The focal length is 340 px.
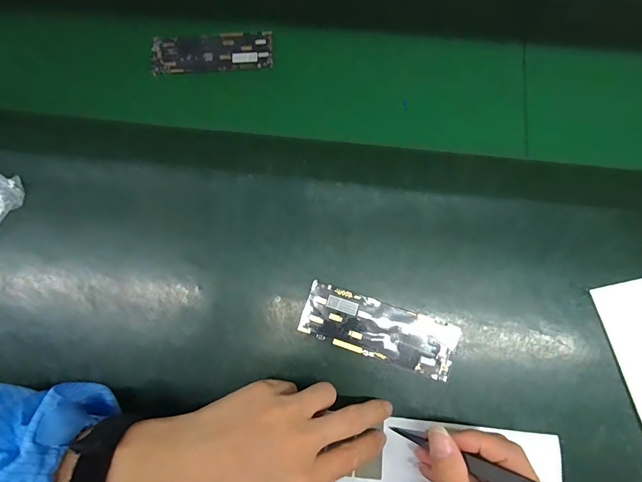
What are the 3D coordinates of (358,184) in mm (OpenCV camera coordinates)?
(34, -51, 310)

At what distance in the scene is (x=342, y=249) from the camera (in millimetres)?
297

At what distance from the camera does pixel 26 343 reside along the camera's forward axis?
0.284 metres

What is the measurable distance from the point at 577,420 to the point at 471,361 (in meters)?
0.089

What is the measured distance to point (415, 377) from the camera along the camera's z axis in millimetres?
272

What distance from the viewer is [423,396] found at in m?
0.269

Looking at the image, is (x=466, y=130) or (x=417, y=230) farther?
(x=466, y=130)

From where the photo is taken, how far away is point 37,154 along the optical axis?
327 millimetres

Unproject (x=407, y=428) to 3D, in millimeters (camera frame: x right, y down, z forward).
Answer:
(66, 143, 262)

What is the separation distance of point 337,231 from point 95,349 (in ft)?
0.721

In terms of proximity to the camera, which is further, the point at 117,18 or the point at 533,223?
the point at 117,18

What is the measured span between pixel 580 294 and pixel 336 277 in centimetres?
20.2

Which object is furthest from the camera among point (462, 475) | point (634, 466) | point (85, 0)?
point (85, 0)

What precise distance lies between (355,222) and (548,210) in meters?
0.171

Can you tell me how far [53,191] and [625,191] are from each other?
1.699 ft

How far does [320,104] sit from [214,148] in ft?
0.576

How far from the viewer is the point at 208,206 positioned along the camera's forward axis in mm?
307

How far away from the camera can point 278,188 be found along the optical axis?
1.010ft

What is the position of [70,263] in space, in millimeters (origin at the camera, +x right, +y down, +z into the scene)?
(-221, 20, 303)

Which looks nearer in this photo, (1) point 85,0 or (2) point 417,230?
(2) point 417,230

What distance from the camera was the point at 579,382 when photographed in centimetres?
26.8

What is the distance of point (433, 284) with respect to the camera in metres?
0.289

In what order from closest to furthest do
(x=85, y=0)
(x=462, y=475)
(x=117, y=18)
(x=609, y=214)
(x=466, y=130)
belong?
1. (x=462, y=475)
2. (x=609, y=214)
3. (x=466, y=130)
4. (x=85, y=0)
5. (x=117, y=18)
